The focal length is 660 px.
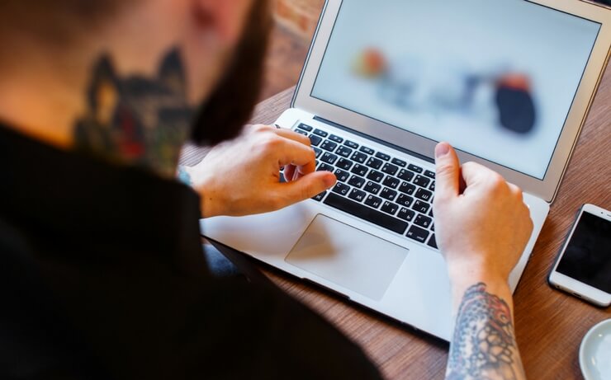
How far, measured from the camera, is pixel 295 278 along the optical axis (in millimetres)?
838

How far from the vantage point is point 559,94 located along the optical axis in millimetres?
910

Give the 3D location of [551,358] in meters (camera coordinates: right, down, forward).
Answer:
(0.29, 0.20, 0.77)

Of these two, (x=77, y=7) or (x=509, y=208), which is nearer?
(x=77, y=7)

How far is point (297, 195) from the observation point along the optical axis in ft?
2.89

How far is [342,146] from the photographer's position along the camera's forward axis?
0.99m

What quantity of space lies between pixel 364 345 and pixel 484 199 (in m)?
0.24

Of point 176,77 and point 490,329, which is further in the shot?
point 490,329

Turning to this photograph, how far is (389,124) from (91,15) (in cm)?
63

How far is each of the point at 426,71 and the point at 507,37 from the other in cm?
12

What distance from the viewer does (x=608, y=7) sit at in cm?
89

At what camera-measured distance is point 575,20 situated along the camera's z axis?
2.96 ft

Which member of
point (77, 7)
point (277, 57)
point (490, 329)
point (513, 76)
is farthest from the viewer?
point (277, 57)

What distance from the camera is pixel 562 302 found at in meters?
0.82

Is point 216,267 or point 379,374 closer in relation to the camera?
point 379,374

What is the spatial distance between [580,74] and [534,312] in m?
0.34

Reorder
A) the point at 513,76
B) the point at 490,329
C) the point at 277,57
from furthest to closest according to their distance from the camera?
1. the point at 277,57
2. the point at 513,76
3. the point at 490,329

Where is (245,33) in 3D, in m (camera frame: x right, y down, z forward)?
(-0.05, -0.13, 0.54)

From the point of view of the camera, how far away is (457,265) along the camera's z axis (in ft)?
2.64

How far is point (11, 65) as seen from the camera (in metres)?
0.40

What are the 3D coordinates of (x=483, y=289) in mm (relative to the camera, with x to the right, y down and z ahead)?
(209, 117, 772)

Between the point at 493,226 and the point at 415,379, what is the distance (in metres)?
0.22

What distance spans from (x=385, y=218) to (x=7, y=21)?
23.6 inches
